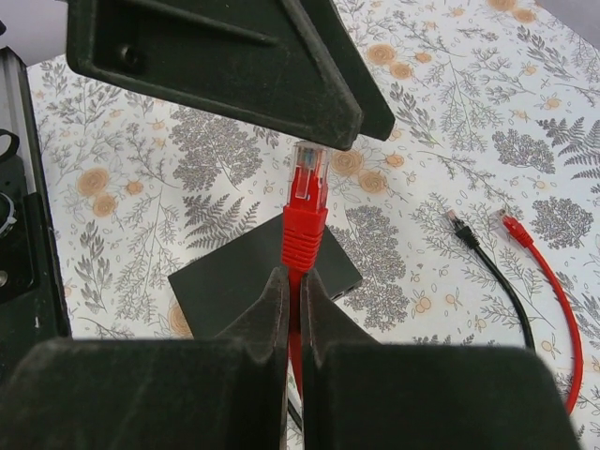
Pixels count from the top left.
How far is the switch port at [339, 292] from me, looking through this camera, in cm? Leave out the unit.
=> 33.7
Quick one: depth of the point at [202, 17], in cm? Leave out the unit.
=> 10.5
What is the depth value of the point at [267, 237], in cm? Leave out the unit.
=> 36.3
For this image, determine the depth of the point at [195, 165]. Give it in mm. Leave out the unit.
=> 439
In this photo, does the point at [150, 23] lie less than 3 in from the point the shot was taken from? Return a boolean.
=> false
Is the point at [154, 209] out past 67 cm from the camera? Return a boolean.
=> false
